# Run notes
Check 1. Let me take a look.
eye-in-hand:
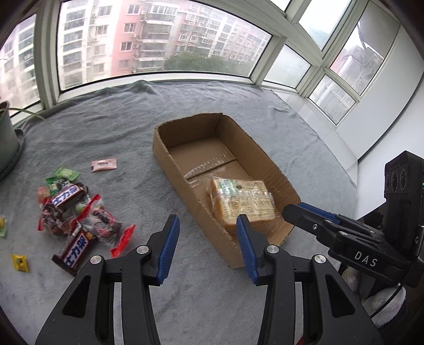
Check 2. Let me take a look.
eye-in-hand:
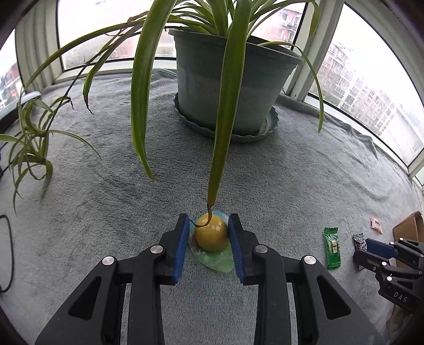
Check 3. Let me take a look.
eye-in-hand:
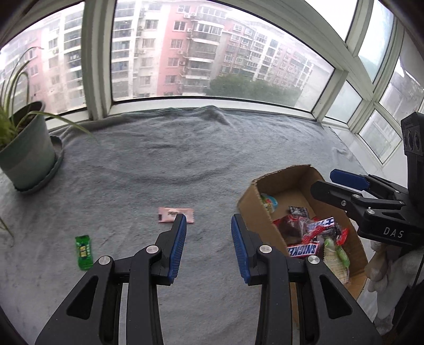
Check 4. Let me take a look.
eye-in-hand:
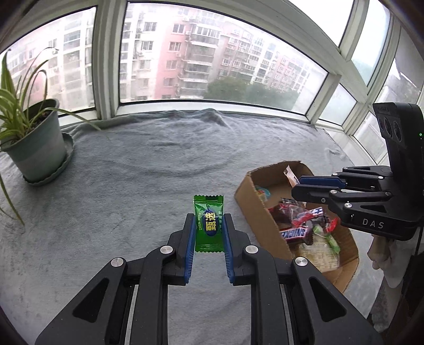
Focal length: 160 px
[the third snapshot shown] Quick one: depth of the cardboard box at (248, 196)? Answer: approximately 21.7 centimeters
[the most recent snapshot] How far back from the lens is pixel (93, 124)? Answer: approximately 30.2 centimeters
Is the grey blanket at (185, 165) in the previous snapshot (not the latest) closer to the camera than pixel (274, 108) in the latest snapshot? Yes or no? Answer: yes
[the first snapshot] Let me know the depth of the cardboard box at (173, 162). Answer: approximately 22.0 centimeters
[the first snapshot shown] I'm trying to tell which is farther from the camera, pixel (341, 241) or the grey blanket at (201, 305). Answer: the grey blanket at (201, 305)
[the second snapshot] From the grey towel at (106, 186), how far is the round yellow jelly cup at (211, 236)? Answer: approximately 11.0 centimeters
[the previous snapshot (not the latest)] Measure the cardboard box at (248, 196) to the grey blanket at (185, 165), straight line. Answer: approximately 12.9 centimeters
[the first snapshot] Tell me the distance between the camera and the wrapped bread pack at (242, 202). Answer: approximately 24.2 centimeters
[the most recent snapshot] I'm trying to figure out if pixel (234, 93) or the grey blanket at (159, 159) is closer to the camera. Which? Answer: the grey blanket at (159, 159)
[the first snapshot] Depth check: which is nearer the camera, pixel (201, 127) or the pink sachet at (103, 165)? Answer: the pink sachet at (103, 165)
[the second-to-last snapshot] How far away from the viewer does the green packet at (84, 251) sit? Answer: approximately 15.0 centimeters
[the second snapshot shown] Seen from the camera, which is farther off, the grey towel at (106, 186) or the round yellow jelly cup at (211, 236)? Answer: the grey towel
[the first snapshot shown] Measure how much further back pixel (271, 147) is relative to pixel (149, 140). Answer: approximately 13.4 centimeters
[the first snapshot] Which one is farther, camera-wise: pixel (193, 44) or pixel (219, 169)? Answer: pixel (193, 44)
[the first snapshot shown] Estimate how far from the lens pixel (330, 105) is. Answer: approximately 100.6 centimeters
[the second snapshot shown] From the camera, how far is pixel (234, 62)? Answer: approximately 6.3 centimeters
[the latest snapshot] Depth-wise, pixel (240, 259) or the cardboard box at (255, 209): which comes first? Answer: pixel (240, 259)
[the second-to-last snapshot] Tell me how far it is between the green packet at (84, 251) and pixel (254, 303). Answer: approximately 23.6 centimeters
